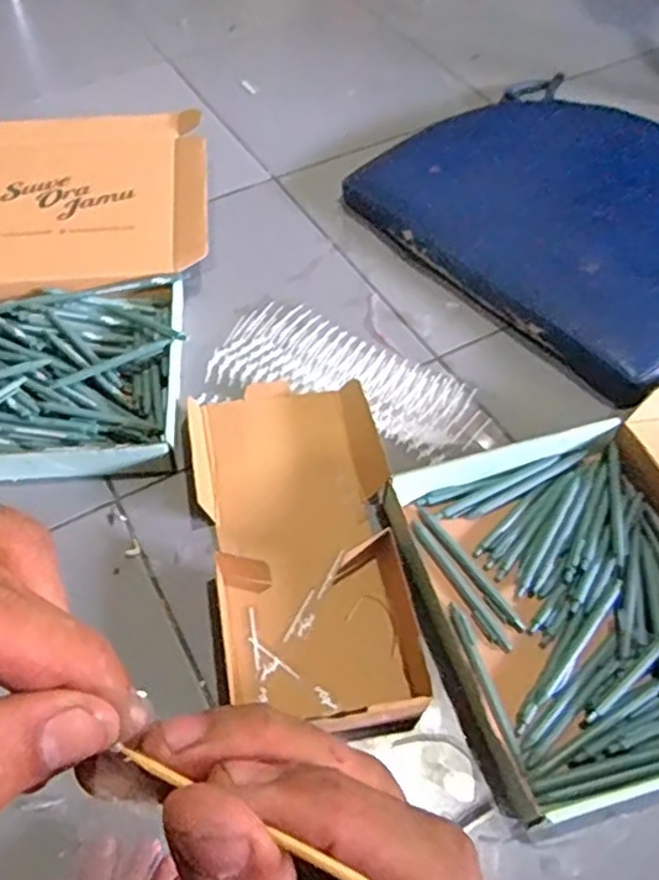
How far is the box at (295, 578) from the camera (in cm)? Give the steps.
Endpoints: (280, 385), (338, 733)
Physical size ~ 34.8 cm
Size in the image = sqrt((338 - 280)**2 + (733 - 385)**2) = 353 px
Focal length ~ 700 px
Depth = focal length * physical size / size in the image = 700 * 34.8 / 353 = 69.0 cm
